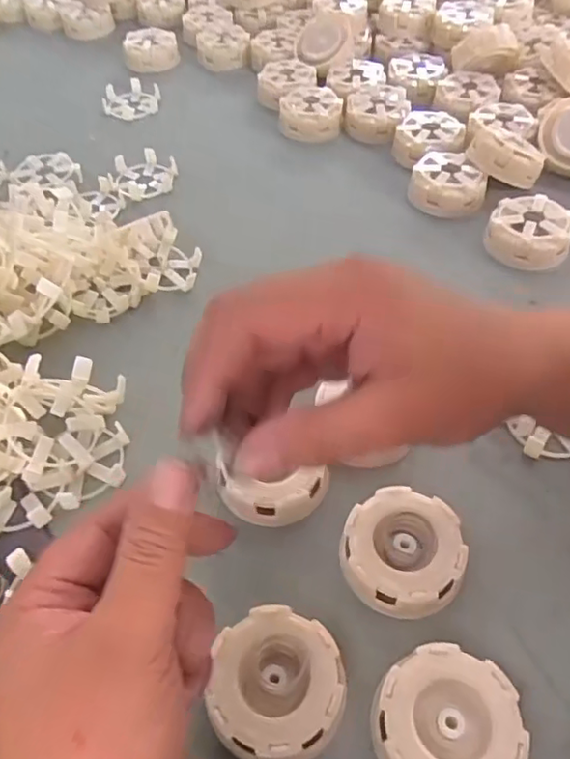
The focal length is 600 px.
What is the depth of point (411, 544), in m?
0.30
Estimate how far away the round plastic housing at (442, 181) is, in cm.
50.8
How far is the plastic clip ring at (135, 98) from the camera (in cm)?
62.3
